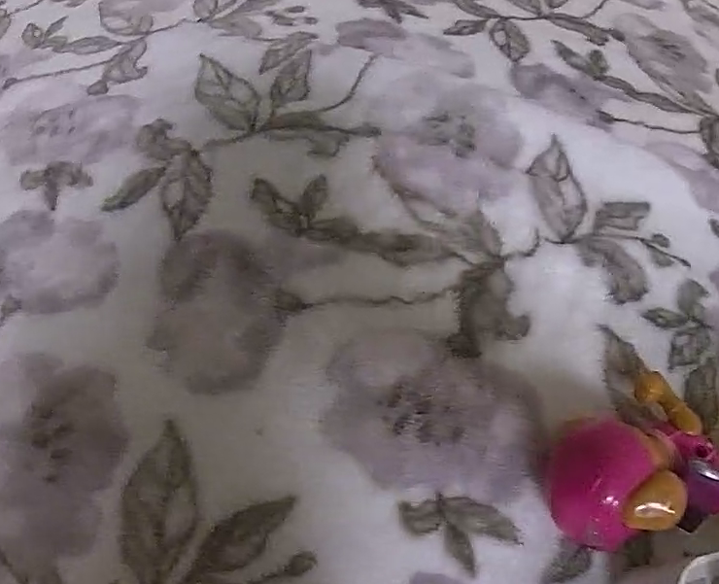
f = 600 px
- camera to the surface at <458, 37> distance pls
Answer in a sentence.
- Seen from the camera, the surface at <458, 37> lies at a depth of 29.7 cm.
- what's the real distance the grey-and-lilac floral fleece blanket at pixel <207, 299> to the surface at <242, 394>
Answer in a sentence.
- distance from the grey-and-lilac floral fleece blanket at pixel <207, 299> to the surface at <242, 394> is roughly 3.9 cm
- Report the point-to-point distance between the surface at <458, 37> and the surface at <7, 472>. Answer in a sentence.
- A string stretched from the surface at <458, 37> to the surface at <7, 472> would measure 28.7 cm.
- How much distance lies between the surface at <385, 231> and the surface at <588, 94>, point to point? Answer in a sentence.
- Measured in 3D, the distance from the surface at <385, 231> to the surface at <588, 94> is 14.7 cm.
